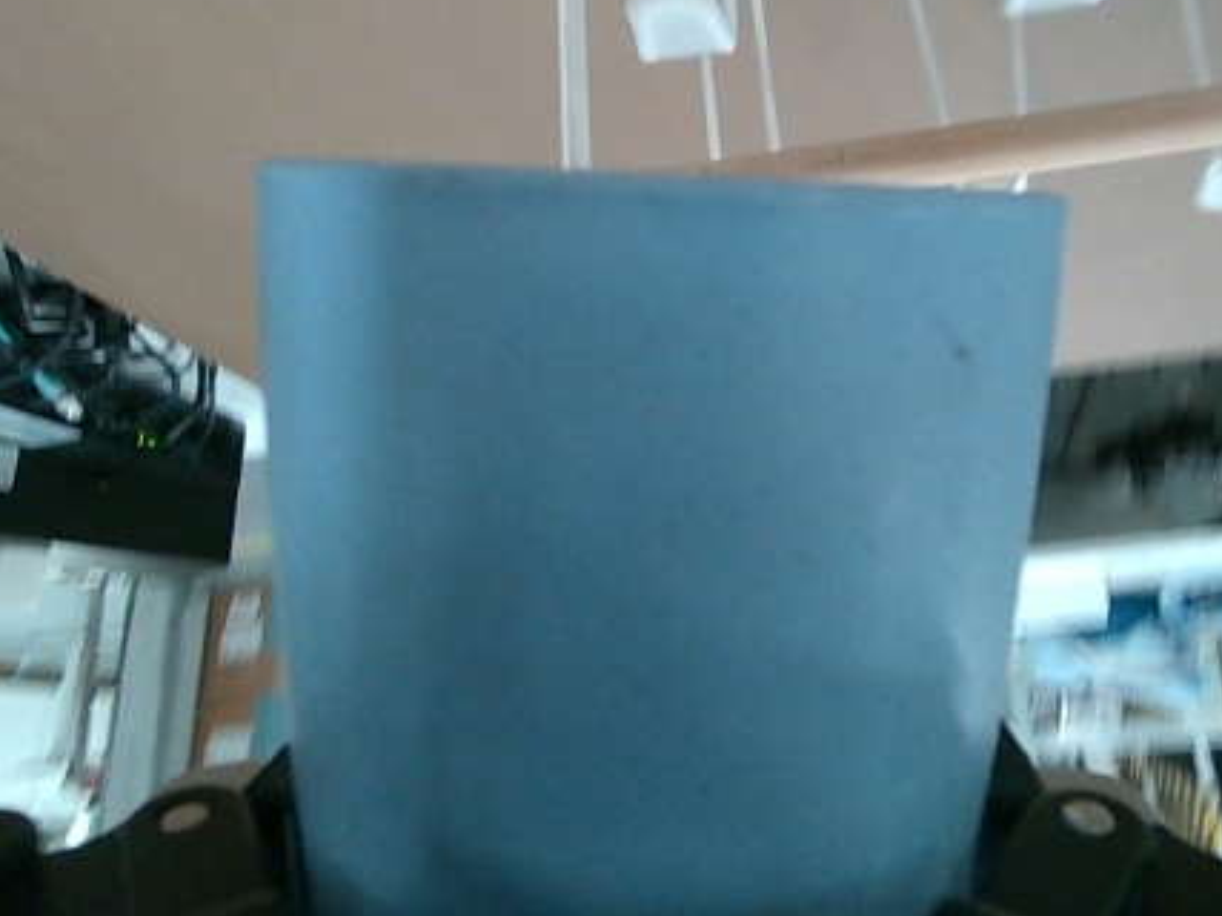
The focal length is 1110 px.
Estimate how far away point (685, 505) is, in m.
0.086
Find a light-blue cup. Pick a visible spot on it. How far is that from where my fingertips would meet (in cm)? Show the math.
Where the fingertips would meet: pixel (669, 729), depth ≈ 16.4 cm
Light-blue cup: pixel (656, 462), depth ≈ 8.5 cm
Ahead = object depth − fingertip depth = 8.5 − 16.4 = -7.9 cm
Right of the fingertips ≈ 0.4 cm
Down from the fingertips ≈ -5.1 cm
Straight-line distance = √(ahead² + right² + down²) = √((-7.9)² + 0.4² + (-5.1)²) = 9.4 cm
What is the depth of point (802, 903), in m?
0.097
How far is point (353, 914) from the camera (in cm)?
9.9
